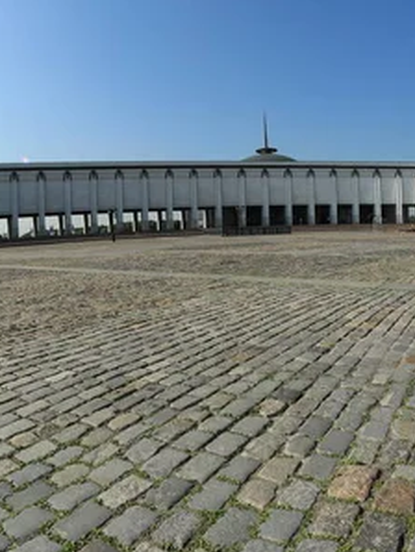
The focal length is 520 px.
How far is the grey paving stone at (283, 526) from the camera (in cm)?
255.7
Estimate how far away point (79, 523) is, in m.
2.69
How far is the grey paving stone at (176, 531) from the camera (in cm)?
258.4
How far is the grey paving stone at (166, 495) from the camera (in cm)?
292.6
